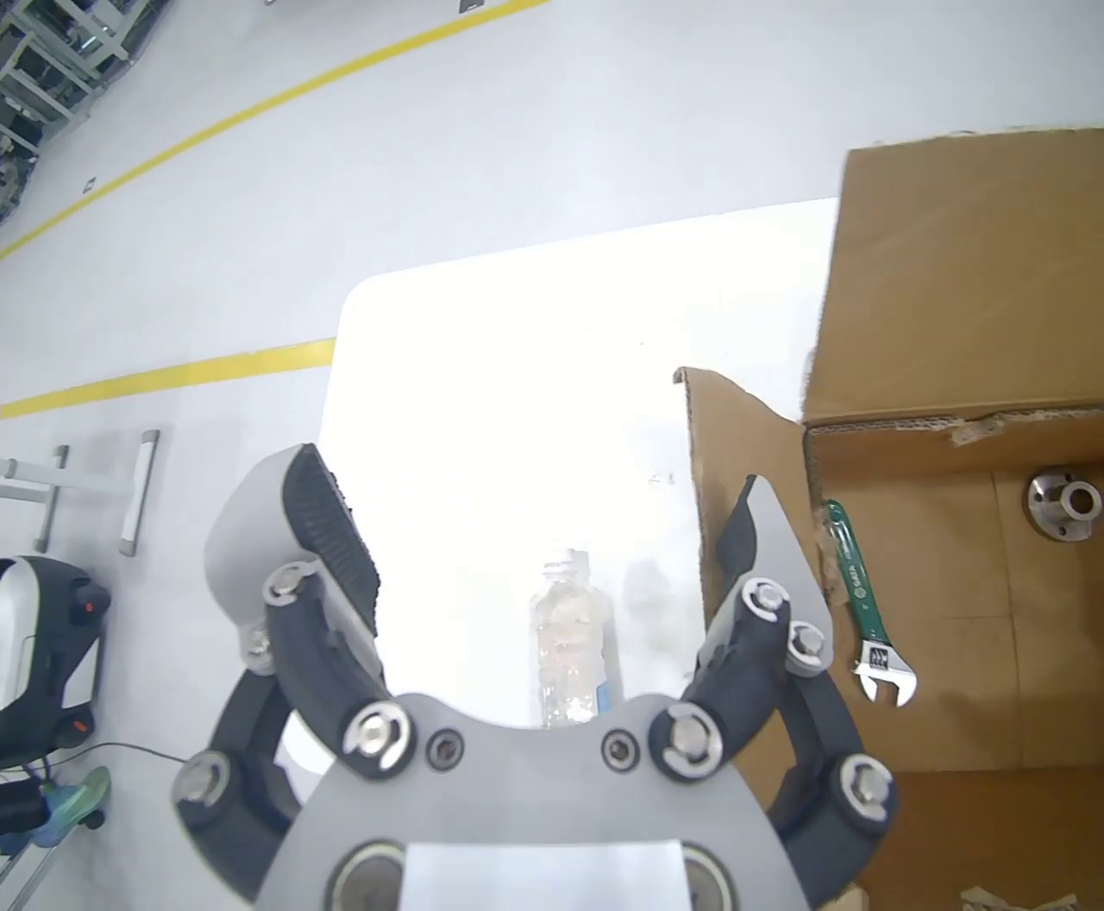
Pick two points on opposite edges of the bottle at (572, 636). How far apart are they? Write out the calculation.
Real span: about 7.4 cm
Endpoints: (535, 641), (615, 632)
Span in the image = sqrt((615 - 535)^2 + (641 - 632)^2) = 81 px
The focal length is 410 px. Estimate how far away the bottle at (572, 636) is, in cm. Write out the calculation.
Depth = focal length * real span / span in the image = 410 * 7.4 / 81 = 37.5 cm
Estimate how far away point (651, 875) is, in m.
0.049
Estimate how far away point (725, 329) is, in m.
0.396
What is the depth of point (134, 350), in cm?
171.3
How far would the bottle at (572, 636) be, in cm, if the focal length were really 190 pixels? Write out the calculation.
Depth = focal length * real span / span in the image = 190 * 7.4 / 81 = 17.4 cm
